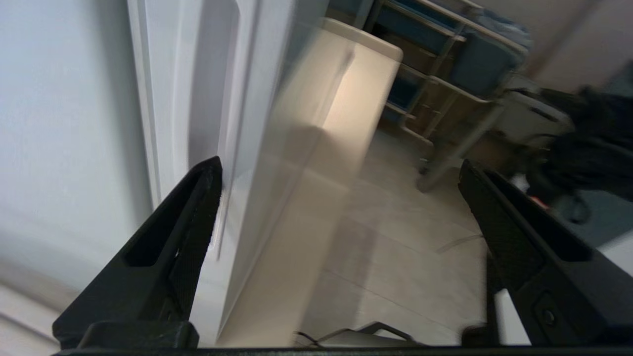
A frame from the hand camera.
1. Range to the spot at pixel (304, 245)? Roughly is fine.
41 cm.
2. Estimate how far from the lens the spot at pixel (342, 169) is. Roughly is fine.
52 cm.
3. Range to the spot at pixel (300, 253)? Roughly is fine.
40 cm.
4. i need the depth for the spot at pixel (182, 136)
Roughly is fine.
12 cm.
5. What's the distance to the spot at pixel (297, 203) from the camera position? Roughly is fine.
45 cm.
